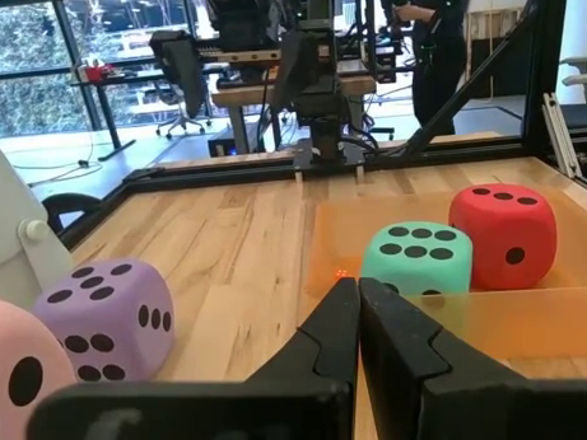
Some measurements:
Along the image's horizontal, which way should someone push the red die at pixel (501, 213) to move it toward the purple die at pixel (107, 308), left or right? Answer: left
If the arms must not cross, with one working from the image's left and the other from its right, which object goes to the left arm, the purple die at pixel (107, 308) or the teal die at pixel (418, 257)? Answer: the purple die
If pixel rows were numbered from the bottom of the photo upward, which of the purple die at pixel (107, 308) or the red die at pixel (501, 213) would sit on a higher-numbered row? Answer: the red die
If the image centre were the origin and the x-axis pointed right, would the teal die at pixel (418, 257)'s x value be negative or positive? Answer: positive
